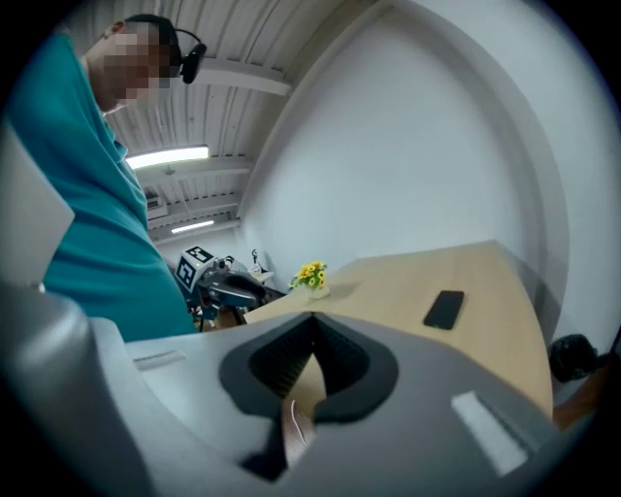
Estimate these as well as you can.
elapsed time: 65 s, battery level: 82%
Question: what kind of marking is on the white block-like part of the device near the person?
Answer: it has black and white square markers that look like printed tracking tags.

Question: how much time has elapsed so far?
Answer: 65 seconds have elapsed.

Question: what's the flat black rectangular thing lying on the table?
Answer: it looks like a phone.

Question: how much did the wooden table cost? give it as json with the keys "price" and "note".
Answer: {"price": null, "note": "can't tell the price from the photo"}

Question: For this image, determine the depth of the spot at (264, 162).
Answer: 2.18 metres.

